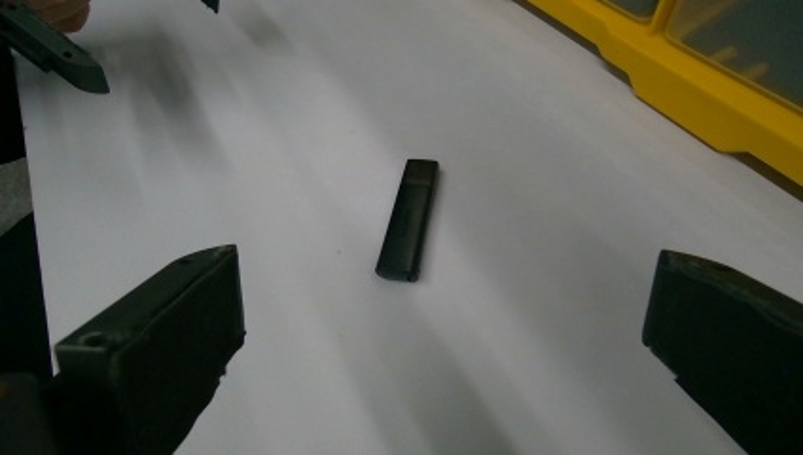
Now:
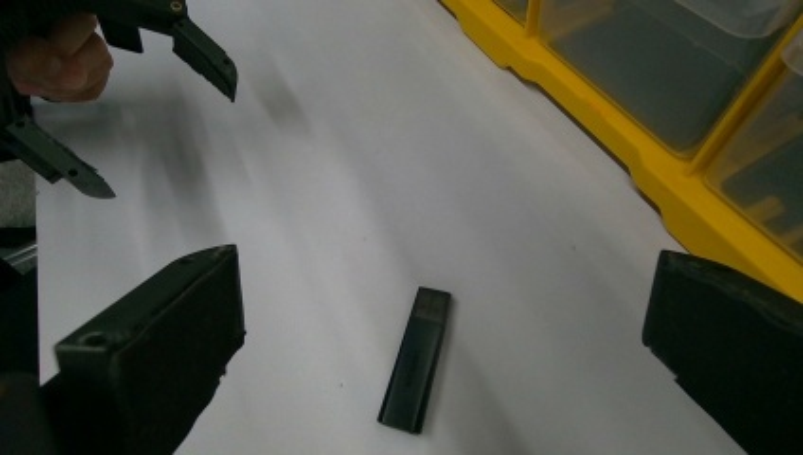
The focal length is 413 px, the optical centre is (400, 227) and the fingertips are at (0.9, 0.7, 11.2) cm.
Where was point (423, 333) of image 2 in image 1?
[413, 195]
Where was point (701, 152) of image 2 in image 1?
[658, 11]
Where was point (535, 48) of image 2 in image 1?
out of view
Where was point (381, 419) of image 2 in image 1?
[379, 269]
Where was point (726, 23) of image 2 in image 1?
out of view
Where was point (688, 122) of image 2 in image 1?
out of view
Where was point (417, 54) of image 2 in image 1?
out of view
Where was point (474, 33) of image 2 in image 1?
out of view
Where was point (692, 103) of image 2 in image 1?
out of view
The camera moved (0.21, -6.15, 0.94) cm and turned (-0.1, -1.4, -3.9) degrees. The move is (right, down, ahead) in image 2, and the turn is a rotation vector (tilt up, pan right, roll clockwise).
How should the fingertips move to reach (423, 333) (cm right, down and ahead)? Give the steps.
Same point in image 1: (413, 195)
Lens distortion: small
Corrected for the turn = (413, 195) rotated by (0.1, 1.4, 3.9) degrees = (425, 196)
Disparity in y = 196 - 333 = -137 px
Pixels from centre = 196 - 227 = -31 px
Depth = (focal length * move down - pixels from centre * move ahead) / disparity = (413 * (-6.15) - (-31) * 0.94) / (-137) = (-2539.95 - (-29.14)) / (-137) = -2510.81 / (-137) = 18.3 cm
Right of the camera = (x - centre x) * depth / focal length = (423 - 400) * 18.3 / 413 = 1.0 cm
Down from the camera = (y - centre y) * depth / focal length = (333 - 227) * 18.3 / 413 = 4.7 cm
Offset = (right, down, depth) - fingertips = (1.0, 4.7, 18.3) - (0.9, 0.7, 11.2) = (0.1, 4.0, 7.1) cm
Would the fingertips close on that exact spot? no
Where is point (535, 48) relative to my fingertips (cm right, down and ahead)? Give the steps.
Same point in image 1: out of view, so can't triangulate
Estimated depth: about 24.5 cm
Right of the camera = (x - centre x) * depth / focal length = (535 - 400) * 24.5 / 413 = 8.0 cm
Down from the camera = (y - centre y) * depth / focal length = (48 - 227) * 24.5 / 413 = -10.6 cm
Offset = (right, down, depth) - fingertips = (8.0, -10.6, 24.5) - (0.9, 0.7, 11.2) = (7.1, -11.3, 13.3) cm
Would the fingertips close on that exact spot? no
